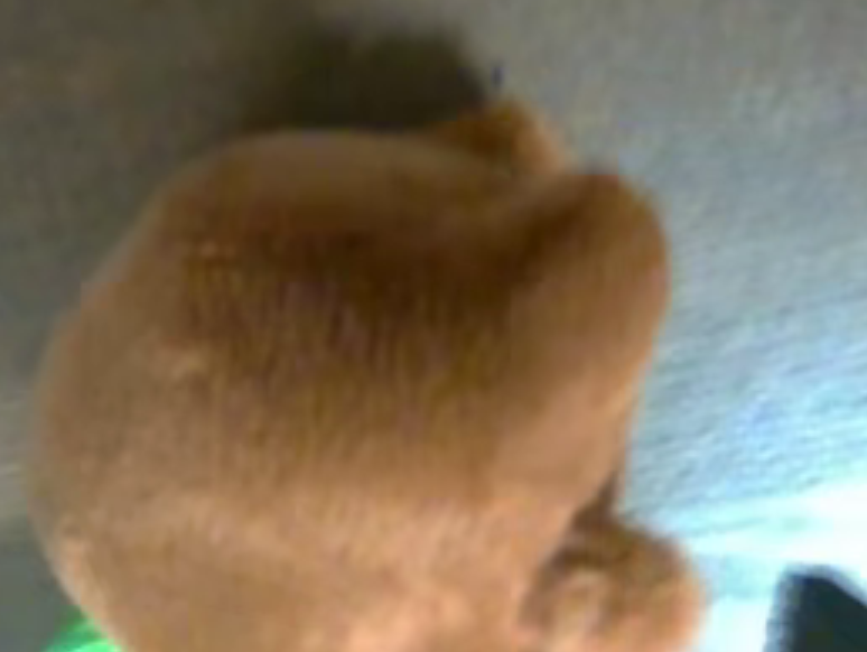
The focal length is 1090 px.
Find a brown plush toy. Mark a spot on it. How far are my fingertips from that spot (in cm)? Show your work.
Where the fingertips would meet: at (283, 638), depth ≈ 9.5 cm
Brown plush toy: at (347, 492), depth ≈ 12.7 cm
Forward = object depth - fingertip depth = 12.7 - 9.5 = 3.2 cm
Right of the fingertips ≈ 0.7 cm
Down from the fingertips ≈ -0.5 cm
Total distance = √(forward² + right² + down²) = √(3.2² + 0.7² + (-0.5)²) = 3.3 cm
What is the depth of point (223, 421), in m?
0.131
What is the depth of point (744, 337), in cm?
20.5
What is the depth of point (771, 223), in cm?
20.0
